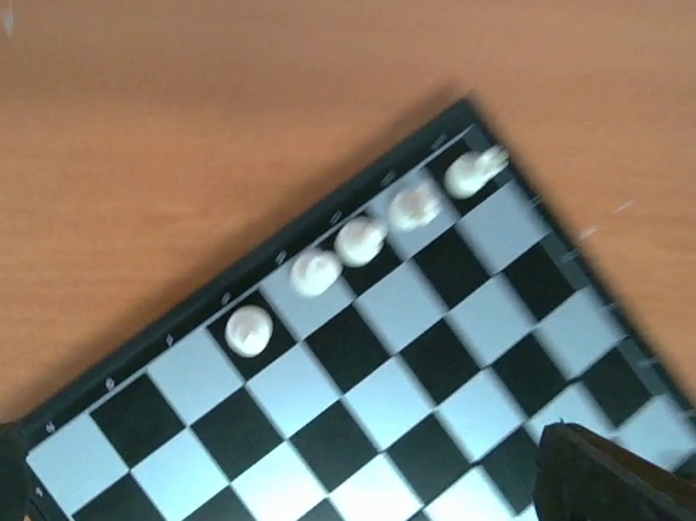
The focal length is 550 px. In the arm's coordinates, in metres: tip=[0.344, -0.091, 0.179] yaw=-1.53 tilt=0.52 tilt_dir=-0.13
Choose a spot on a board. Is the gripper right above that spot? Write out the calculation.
Board: at (357, 459)
Where the gripper would land: (249, 362)
Error right in the picture ≈ 0.049 m
Error up in the picture ≈ -0.045 m
Picture right, in the arm's axes = (cos(yaw), sin(yaw)) = (cos(-1.53), sin(-1.53)) = (0.041, -0.999)
Picture up, in the arm's axes = (-sin(yaw), cos(yaw)) = (0.999, 0.041)
Move = error right · picture right + error up · picture up = 0.049 · (0.041, -0.999) + (-0.045) · (0.999, 0.041) = (-0.043, -0.051) m
New position = tip + move = (0.344, -0.091) + (-0.043, -0.051) = (0.301, -0.142) m
Distance to move = √((-0.043)² + (-0.051)²) = 0.067 m
Lined up (within 0.02 m)? 0.067 ≥ 0.02, so no
